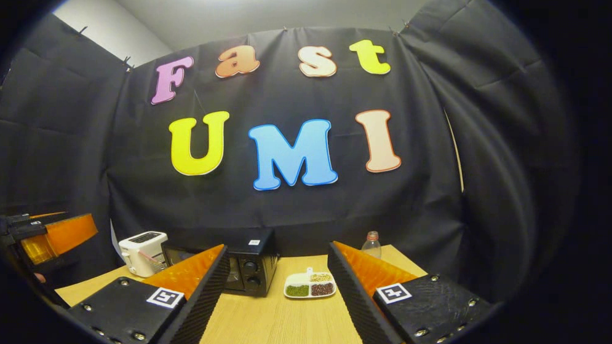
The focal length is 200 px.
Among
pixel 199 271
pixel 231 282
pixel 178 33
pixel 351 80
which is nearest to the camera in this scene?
pixel 199 271

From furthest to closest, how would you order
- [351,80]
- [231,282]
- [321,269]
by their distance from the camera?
[351,80] → [321,269] → [231,282]

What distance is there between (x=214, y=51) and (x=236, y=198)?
838 millimetres

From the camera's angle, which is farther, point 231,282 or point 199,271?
point 231,282

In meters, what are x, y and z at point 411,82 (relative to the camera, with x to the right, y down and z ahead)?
(0.550, -0.494, 0.790)

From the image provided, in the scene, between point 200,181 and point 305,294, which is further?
point 200,181

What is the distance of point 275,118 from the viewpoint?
2.375ft

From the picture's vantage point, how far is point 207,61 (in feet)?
2.39

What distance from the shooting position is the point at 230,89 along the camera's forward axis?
0.72m

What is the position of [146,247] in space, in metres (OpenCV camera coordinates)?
(-0.524, 0.304, 0.458)

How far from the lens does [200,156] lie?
0.70m

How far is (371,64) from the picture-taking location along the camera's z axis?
0.79 meters

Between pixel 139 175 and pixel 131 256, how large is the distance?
471 mm

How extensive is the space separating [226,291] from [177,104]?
88.0 cm

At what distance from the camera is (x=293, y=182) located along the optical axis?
2.346 feet

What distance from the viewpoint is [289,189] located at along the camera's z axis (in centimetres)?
72.2

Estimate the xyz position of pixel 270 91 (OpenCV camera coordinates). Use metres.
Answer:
(-0.133, -0.370, 0.730)

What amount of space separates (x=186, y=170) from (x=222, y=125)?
25.9 cm

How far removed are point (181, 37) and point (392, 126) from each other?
243.5 centimetres

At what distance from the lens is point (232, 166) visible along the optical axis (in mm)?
710

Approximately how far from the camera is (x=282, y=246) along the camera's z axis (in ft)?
2.35

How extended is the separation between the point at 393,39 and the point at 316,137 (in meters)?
0.90

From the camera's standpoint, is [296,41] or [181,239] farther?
[296,41]
